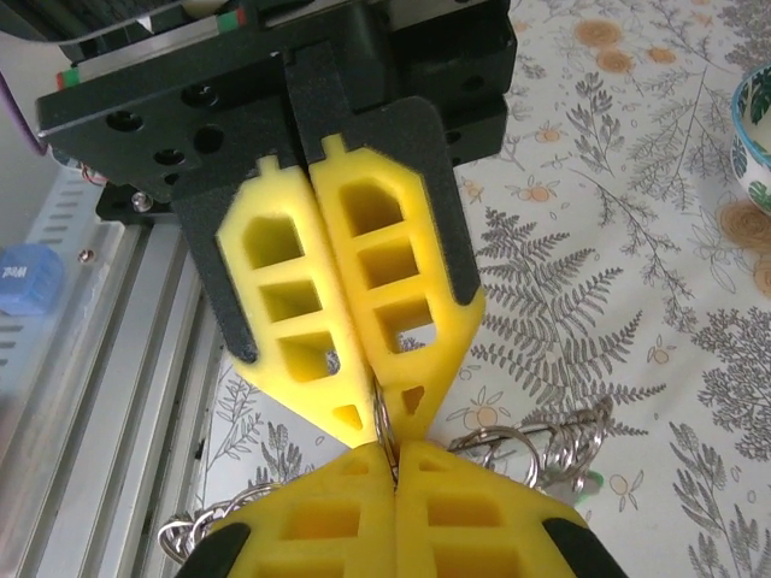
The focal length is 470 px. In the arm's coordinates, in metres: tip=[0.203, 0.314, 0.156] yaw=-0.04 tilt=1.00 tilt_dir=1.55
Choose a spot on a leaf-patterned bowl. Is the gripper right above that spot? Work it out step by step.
Leaf-patterned bowl: at (751, 107)
Spot straight below the gripper: (405, 532)
Offset right in the picture ≈ 0.220 m
Offset up in the picture ≈ 0.221 m
Picture right, in the arm's axes = (cos(yaw), sin(yaw)) = (cos(-0.04), sin(-0.04)) = (0.999, -0.040)
Picture up, in the arm's axes = (-sin(yaw), cos(yaw)) = (0.040, 0.999)
Move = offset right * picture right + offset up * picture up = 0.220 * (0.999, -0.040) + 0.221 * (0.040, 0.999) = (0.229, 0.212) m
New position = tip + move = (0.203, 0.314) + (0.229, 0.212) = (0.432, 0.526) m
Length of the move = sqrt(0.229^2 + 0.212^2) = 0.312 m
Lined up (within 0.02 m)? 0.312 >= 0.02, so no
